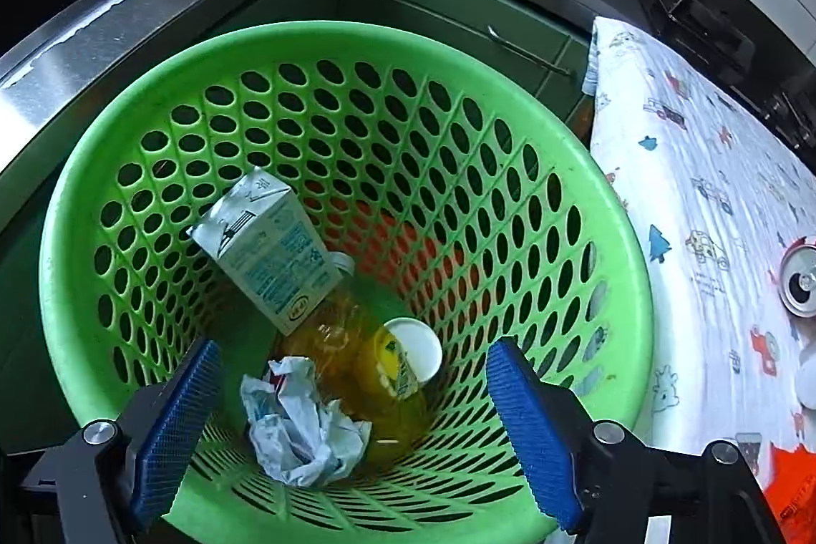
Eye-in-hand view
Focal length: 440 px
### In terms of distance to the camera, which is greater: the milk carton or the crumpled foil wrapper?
Of the milk carton and the crumpled foil wrapper, the one farther from the camera is the milk carton.

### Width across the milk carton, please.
The estimated width of the milk carton is 62 mm.

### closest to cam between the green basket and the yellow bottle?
Of the green basket and the yellow bottle, the lower depth value goes to the green basket.

